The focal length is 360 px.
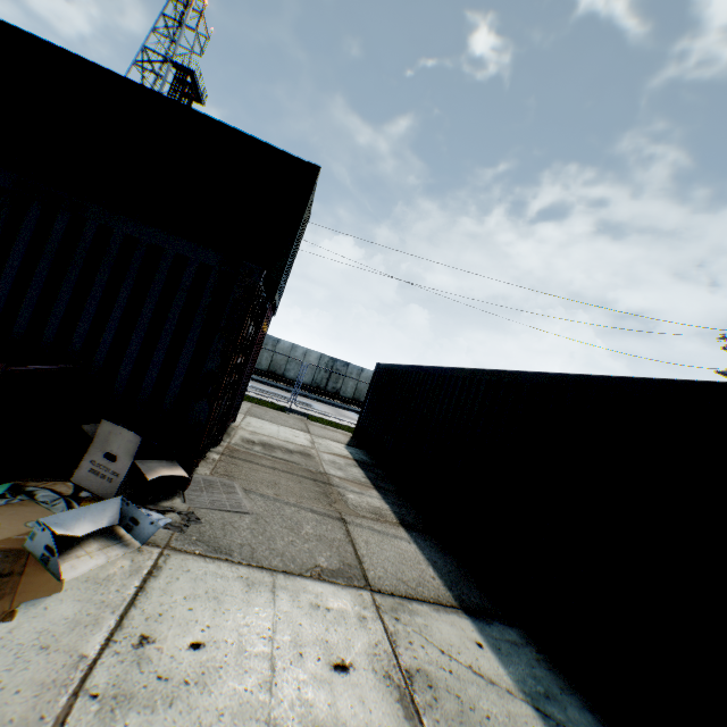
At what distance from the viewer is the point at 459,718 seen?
2.54 metres

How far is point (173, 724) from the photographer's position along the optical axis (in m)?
1.90

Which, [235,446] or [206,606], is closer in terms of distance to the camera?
[206,606]

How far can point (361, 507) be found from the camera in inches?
246

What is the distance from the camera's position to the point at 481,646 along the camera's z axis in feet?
11.3

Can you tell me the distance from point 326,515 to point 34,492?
3377 mm

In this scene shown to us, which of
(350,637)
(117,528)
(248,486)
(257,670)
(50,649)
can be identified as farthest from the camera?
(248,486)

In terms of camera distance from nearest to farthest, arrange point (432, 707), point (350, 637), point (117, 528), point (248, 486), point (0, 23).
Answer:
point (432, 707), point (350, 637), point (117, 528), point (248, 486), point (0, 23)

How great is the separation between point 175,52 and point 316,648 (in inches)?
1910

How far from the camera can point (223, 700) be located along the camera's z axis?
6.92 feet

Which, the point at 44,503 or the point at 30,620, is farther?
the point at 44,503

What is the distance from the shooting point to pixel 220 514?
170 inches

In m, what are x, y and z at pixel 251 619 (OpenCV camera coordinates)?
(-0.87, 1.98, 2.81)

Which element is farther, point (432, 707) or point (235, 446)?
point (235, 446)

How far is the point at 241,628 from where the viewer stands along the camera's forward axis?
2.69m

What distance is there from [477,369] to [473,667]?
483 centimetres

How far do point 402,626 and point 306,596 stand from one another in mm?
935

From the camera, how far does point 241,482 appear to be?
5.55m

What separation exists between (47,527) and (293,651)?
200 centimetres

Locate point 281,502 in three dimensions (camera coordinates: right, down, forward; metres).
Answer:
(-1.19, 2.02, 5.27)

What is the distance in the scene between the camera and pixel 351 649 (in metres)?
2.85

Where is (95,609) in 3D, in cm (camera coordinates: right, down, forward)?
(-179, 165, 243)

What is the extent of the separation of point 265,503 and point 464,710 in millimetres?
3248
